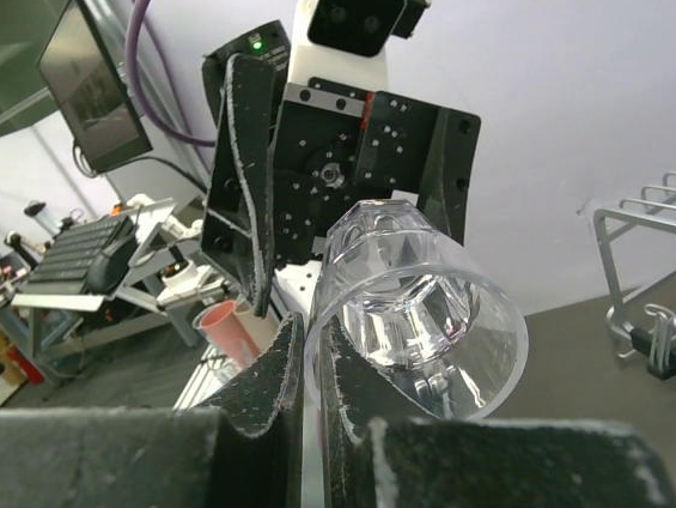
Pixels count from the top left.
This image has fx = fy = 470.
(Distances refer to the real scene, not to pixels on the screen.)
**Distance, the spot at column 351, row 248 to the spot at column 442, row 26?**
about 58.4 cm

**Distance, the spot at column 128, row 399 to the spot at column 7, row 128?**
about 220.3 cm

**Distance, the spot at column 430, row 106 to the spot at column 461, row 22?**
about 45.7 cm

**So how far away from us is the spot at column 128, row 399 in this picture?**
about 262.9 cm

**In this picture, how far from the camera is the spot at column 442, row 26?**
about 64.2 cm

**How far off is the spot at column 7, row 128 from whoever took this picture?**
about 329.4 cm

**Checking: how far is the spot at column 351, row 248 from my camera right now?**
about 16.4 cm

